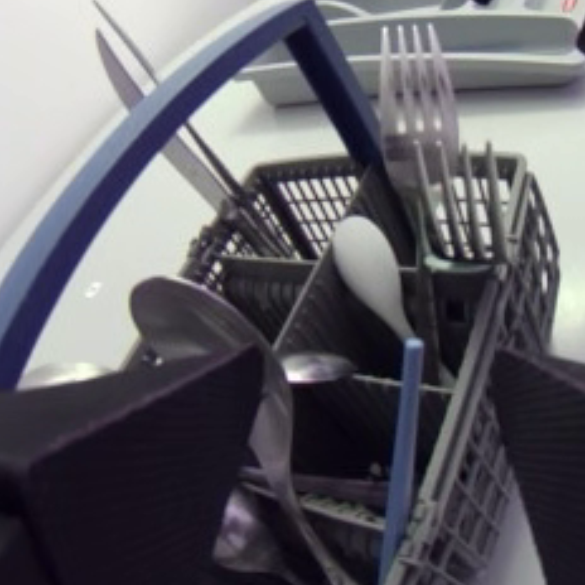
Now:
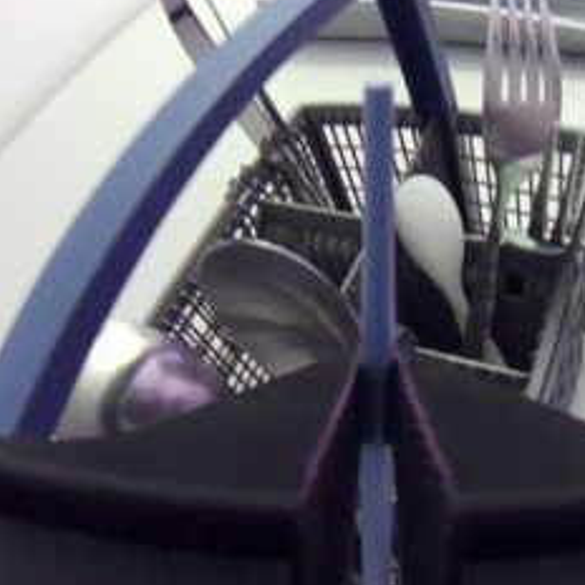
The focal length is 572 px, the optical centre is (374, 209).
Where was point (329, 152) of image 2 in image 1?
[287, 208]
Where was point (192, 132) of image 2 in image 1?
[98, 184]
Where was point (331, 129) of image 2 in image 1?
[286, 186]
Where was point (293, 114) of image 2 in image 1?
[248, 175]
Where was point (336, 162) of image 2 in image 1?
[296, 217]
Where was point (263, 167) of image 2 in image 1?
[221, 226]
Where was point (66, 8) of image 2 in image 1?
[57, 97]
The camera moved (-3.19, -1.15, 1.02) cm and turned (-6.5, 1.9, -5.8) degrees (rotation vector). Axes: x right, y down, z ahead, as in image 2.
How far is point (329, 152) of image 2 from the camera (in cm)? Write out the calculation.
In image 1: (287, 208)
Lens distortion: small
Corrected for the turn = (287, 208) rotated by (6.5, -1.9, 5.8) degrees = (271, 133)
Shift in x = 271 − 329 = -58 px
Pixels from centre = 271 − 374 = -103 px
Depth = (focal length × move right − pixels from centre × move ahead) ÷ shift = (572 × (-3.19) − (-103) × 1.02) ÷ (-58) = (-1824.68 − (-105.06)) ÷ (-58) = -1719.62 ÷ (-58) = 29.6 cm
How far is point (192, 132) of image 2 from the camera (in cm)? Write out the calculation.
In image 1: (98, 184)
Lens distortion: too large to triangulate
Estimated depth ≈ 11.3 cm
